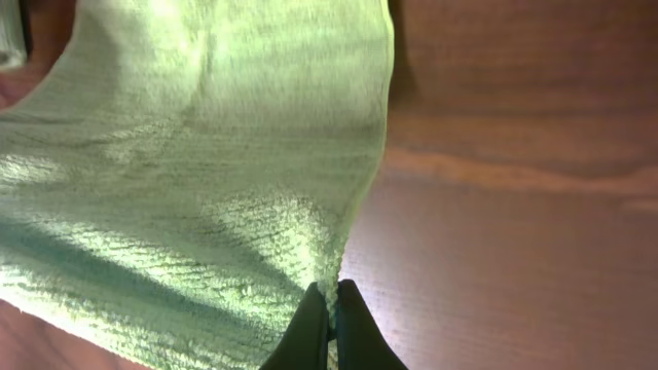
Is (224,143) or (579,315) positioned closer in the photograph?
(579,315)

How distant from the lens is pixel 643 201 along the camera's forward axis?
182mm

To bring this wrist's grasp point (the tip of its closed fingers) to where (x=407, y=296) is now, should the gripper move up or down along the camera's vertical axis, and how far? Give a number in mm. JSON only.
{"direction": "down", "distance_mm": 44}

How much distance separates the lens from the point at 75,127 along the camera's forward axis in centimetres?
29.4

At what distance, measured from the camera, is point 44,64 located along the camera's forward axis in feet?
1.114

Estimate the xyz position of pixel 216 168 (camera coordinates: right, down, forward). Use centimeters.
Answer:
(-8.1, -1.2, 24.6)

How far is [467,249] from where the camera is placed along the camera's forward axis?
0.216 metres

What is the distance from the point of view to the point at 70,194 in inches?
10.87

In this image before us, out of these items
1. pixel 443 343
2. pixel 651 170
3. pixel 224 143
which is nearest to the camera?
pixel 651 170

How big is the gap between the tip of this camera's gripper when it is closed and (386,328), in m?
0.166

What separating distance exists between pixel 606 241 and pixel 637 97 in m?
0.081

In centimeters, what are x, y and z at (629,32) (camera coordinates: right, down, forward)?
(16.3, -8.1, 17.8)

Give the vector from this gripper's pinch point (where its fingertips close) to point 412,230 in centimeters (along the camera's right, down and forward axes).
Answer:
(5.9, -0.3, 13.2)

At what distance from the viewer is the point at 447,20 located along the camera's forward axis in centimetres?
20.8

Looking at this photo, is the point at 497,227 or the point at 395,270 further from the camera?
the point at 395,270

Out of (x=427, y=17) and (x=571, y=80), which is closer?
(x=571, y=80)

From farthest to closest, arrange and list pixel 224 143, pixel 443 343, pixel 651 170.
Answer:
pixel 224 143 → pixel 443 343 → pixel 651 170

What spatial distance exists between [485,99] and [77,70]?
0.349m

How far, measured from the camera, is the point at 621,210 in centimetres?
18.6

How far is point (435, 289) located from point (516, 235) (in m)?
0.062

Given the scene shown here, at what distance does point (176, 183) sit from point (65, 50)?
7.65 inches

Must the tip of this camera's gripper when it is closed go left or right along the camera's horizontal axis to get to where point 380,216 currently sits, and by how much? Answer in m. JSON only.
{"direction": "right", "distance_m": 0.039}

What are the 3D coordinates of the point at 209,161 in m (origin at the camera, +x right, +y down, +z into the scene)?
(-0.087, -0.016, 0.250)

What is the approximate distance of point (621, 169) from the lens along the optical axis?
184 mm

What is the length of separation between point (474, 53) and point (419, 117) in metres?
0.049

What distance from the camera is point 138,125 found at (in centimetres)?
27.9

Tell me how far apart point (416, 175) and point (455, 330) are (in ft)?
0.353
